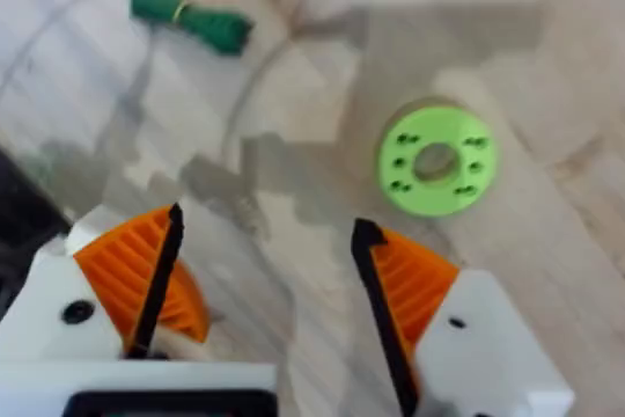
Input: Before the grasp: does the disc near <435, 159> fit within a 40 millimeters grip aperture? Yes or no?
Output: No
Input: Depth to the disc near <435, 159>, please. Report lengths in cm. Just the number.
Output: 35.0
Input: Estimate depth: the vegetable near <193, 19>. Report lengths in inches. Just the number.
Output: 12.9
